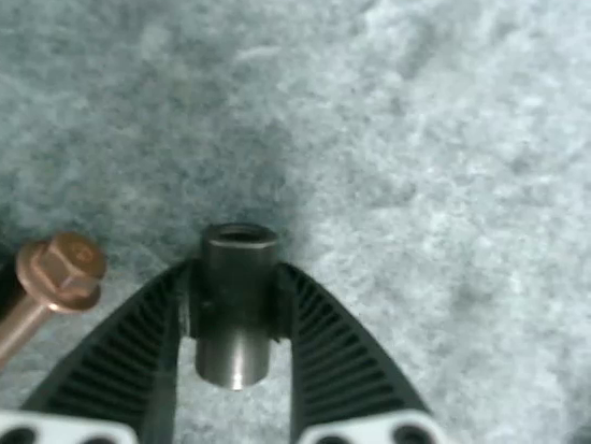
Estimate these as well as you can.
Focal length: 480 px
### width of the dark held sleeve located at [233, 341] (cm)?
2.3cm.

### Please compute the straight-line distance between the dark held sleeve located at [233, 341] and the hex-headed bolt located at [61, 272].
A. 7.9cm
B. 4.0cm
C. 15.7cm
B

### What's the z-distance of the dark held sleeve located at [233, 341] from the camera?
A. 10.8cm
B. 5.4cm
A

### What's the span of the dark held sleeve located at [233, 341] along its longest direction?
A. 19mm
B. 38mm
B

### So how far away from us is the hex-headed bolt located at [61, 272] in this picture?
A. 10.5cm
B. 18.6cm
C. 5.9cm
A

